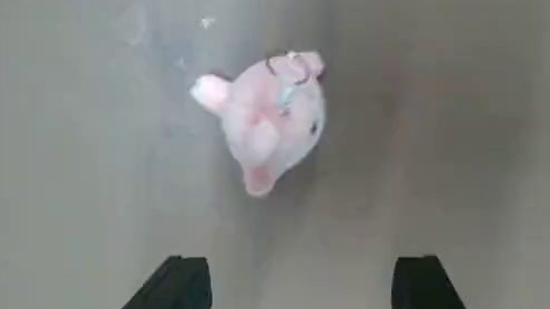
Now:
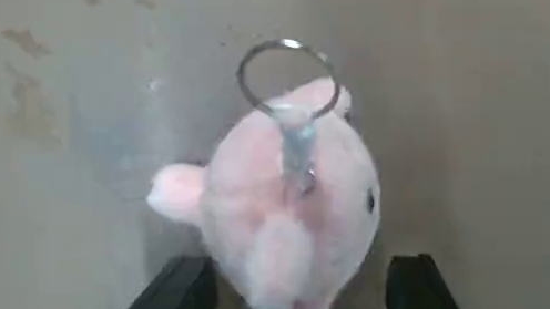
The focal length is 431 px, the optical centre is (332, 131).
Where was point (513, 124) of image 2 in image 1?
[427, 107]
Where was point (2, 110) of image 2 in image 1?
[113, 12]
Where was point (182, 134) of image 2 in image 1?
[220, 57]
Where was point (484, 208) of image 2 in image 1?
[391, 152]
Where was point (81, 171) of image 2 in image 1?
[154, 63]
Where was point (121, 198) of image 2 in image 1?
[174, 86]
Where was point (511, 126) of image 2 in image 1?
[425, 108]
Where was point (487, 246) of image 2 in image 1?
[386, 175]
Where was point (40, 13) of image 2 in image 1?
out of view
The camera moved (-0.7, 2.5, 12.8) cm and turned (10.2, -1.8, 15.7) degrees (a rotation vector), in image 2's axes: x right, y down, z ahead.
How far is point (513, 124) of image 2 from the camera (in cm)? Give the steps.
Match in image 1: (427, 107)
Lens distortion: small
With the camera's turn undone = (427, 107) rotated by (-10.2, 1.8, -15.7) degrees = (442, 156)
Parallax in x = 442 - 513 = -71 px
Pixels from centre = 442 - 332 = 110 px
Depth = (focal length * move right - pixels from centre * move ahead) / parallax = (431 * (-0.7) - 110 * 12.8) / (-71) = (-301.7 - 1408) / (-71) = -1709.7 / (-71) = 24.1 cm
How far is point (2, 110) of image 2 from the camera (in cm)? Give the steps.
Match in image 1: (113, 12)
Lens distortion: small
With the camera's turn undone = (113, 12) rotated by (-10.2, 1.8, -15.7) degrees = (121, 151)
Parallax in x = 121 - 2 = 119 px
Pixels from centre = 121 - 332 = -211 px
Depth = (focal length * move right - pixels from centre * move ahead) / parallax = (431 * (-0.7) - (-211) * 12.8) / 119 = (-301.7 - (-2700.8)) / 119 = 2399.1 / 119 = 20.2 cm
